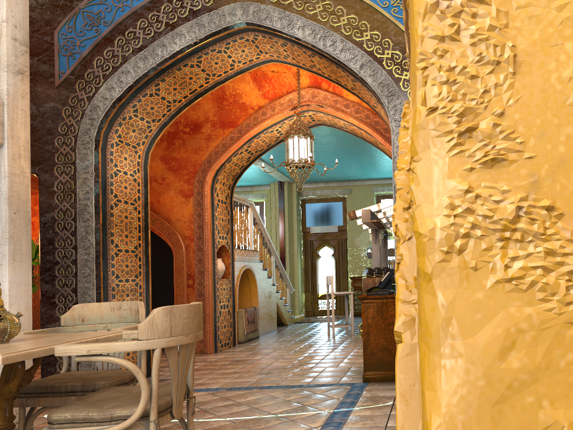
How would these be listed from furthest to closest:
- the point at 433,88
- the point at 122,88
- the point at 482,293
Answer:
the point at 122,88, the point at 433,88, the point at 482,293

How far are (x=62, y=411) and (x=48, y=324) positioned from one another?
15.0 feet

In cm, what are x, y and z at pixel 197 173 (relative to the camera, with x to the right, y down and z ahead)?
(-157, -74, 1038)

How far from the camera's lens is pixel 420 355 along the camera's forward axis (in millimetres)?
446

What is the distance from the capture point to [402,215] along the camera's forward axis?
64 centimetres

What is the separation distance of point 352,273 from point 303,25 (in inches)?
453

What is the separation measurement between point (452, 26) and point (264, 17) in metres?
6.71

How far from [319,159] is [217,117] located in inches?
179

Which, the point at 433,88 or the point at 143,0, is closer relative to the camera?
the point at 433,88

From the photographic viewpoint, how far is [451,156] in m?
0.44

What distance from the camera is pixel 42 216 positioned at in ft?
24.1

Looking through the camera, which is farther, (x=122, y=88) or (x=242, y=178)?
(x=242, y=178)

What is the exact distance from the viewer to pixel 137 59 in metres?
7.15

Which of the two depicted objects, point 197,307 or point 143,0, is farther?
point 143,0

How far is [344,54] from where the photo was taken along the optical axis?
21.1 ft

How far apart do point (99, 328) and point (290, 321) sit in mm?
10909

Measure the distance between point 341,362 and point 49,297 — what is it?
3853 millimetres

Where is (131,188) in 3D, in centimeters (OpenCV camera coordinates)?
(-203, -34, 785)

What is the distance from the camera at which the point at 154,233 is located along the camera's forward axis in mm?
11386

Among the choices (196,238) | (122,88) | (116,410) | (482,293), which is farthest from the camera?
(196,238)

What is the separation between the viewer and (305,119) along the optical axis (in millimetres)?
10557

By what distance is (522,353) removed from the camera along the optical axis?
40cm

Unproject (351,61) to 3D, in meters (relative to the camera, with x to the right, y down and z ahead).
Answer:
(0.74, -1.81, 6.42)
